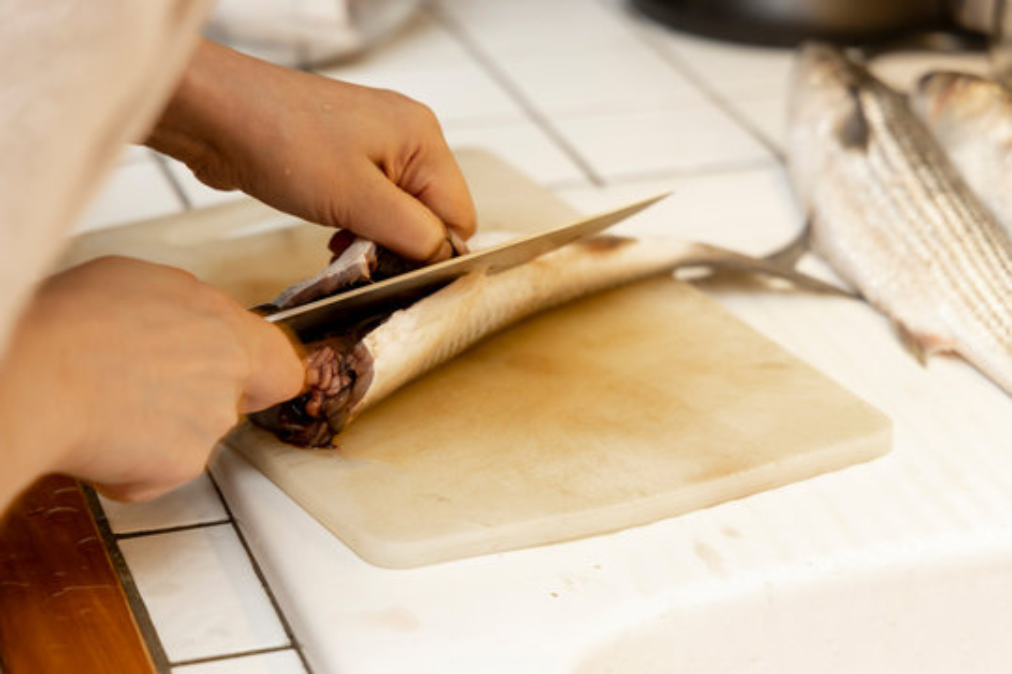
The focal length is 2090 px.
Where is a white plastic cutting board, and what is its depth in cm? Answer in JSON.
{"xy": [531, 399], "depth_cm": 95.7}
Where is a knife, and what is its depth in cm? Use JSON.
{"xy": [435, 276], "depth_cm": 93.7}
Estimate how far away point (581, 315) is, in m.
1.034
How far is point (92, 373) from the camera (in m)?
0.767
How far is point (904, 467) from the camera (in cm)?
93.9
